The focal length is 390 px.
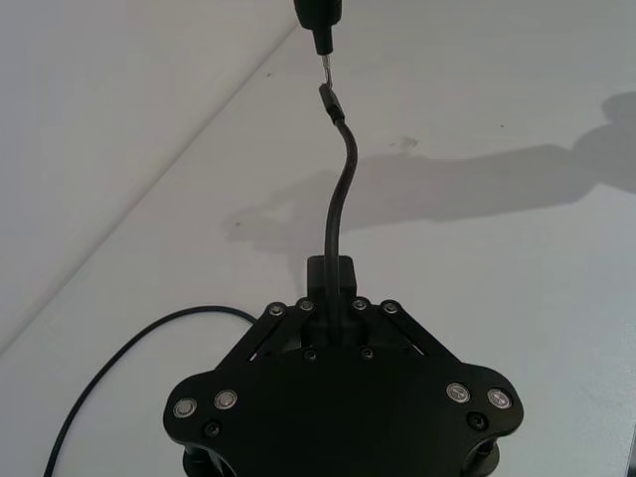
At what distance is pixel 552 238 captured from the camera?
29.8 centimetres

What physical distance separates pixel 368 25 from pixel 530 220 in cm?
40.8

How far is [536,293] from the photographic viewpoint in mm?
277

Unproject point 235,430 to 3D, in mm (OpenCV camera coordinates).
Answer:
(-19, 45, 92)

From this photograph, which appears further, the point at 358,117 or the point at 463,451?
the point at 358,117

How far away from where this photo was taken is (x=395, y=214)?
34.6cm

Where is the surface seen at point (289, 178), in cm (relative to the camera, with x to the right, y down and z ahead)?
(-2.9, -6.5, 41.2)

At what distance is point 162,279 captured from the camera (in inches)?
14.78

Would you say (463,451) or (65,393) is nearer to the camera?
(463,451)

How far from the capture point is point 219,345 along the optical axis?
1.046 feet

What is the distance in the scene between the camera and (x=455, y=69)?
455 mm

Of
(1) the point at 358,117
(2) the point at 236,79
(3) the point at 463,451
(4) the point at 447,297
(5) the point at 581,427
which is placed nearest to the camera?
(3) the point at 463,451

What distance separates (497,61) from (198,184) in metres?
0.373

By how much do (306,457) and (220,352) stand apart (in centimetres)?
24.5

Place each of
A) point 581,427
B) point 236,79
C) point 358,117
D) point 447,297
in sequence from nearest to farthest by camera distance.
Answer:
point 581,427 < point 447,297 < point 358,117 < point 236,79

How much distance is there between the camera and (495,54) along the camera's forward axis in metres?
0.456

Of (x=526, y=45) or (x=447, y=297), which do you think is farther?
(x=526, y=45)

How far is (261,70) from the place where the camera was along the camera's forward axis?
58.4cm

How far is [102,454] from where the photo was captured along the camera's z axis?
285 mm

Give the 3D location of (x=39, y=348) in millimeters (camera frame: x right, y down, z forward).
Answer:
(-266, 103, 370)

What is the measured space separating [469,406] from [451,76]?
43.9cm

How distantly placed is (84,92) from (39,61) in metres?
0.047

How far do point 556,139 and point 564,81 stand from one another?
0.092m
